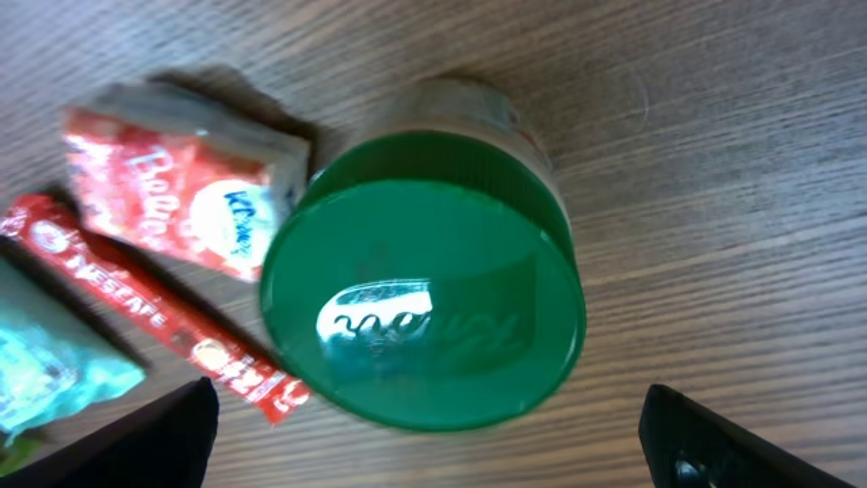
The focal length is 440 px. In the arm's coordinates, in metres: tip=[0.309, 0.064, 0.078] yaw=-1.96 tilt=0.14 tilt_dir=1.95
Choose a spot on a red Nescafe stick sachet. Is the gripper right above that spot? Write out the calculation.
Red Nescafe stick sachet: pixel (41, 224)
Where the gripper would land: (430, 387)
Error right in the picture ≈ -0.176 m
Error up in the picture ≈ -0.009 m (as if seen from straight overhead; perspective puts the point's pixel above the landing spot)
Picture right, in the arm's axes = (cos(yaw), sin(yaw)) = (cos(-1.96), sin(-1.96)) = (-0.379, -0.925)
Picture up, in the arm's axes = (-sin(yaw), cos(yaw)) = (0.925, -0.379)
Move = error right · picture right + error up · picture up = -0.176 · (-0.379, -0.925) + (-0.009) · (0.925, -0.379) = (0.058, 0.166) m
Goal = tip + move = (0.309, 0.064) + (0.058, 0.166) = (0.367, 0.230) m
Length of the move = √(0.058² + 0.166²) = 0.176 m
Lined up (within 0.02 m)? 0.176 ≥ 0.02, so no
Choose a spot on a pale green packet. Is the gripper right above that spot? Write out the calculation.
Pale green packet: pixel (64, 372)
Where the gripper would land: (430, 387)
Error right in the picture ≈ -0.191 m
Error up in the picture ≈ -0.088 m (as if seen from straight overhead; perspective puts the point's pixel above the landing spot)
Picture right, in the arm's axes = (cos(yaw), sin(yaw)) = (cos(-1.96), sin(-1.96)) = (-0.379, -0.925)
Picture up, in the arm's axes = (-sin(yaw), cos(yaw)) = (0.925, -0.379)
Move = error right · picture right + error up · picture up = -0.191 · (-0.379, -0.925) + (-0.088) · (0.925, -0.379) = (-0.009, 0.210) m
Goal = tip + move = (0.309, 0.064) + (-0.009, 0.210) = (0.300, 0.274) m
Length of the move = √((-0.009)² + 0.210²) = 0.210 m
Lined up (within 0.02 m)? 0.210 ≥ 0.02, so no
